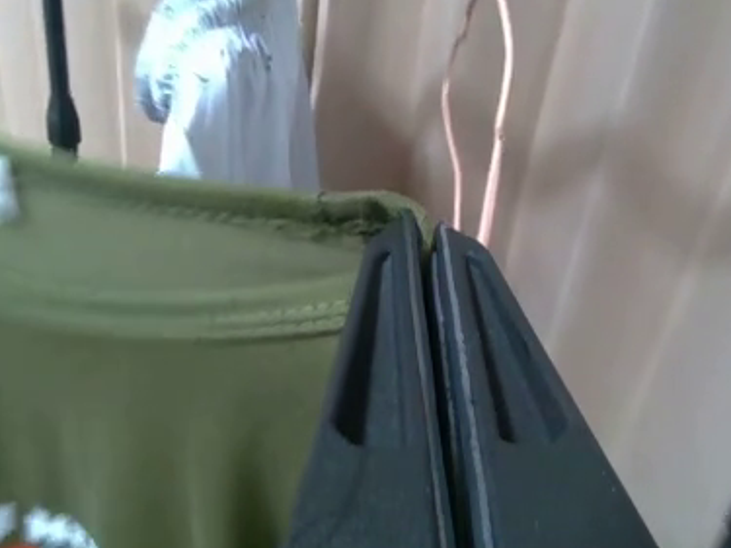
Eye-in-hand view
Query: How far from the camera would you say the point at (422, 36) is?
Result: 652 mm
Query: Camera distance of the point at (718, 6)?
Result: 512 mm
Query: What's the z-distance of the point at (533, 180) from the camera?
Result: 651 mm
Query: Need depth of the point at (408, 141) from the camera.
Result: 706 mm
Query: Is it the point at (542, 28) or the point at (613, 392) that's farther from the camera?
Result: the point at (613, 392)
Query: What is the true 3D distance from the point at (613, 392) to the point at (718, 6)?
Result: 396 mm
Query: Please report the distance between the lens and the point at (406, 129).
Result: 702 mm
